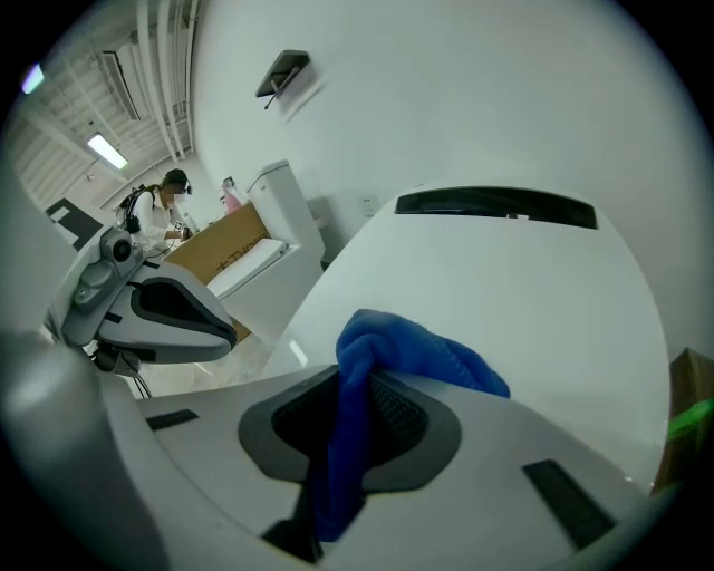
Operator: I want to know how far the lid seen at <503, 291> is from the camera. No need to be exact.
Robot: The camera is separated from the lid seen at <503, 291> by 115 millimetres.
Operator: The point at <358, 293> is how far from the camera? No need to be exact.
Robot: Seen from the camera, the point at <358, 293> lies at a depth of 184 millimetres.
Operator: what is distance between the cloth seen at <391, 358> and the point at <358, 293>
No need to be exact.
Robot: Going straight from the cloth seen at <391, 358> to the point at <358, 293> covers 95 millimetres.
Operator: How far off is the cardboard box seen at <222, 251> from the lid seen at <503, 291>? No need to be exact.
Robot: The distance of the lid seen at <503, 291> from the cardboard box seen at <222, 251> is about 1091 millimetres.
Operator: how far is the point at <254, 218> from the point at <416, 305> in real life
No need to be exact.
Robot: The point at <254, 218> lies at a distance from the point at <416, 305> of about 1023 millimetres.
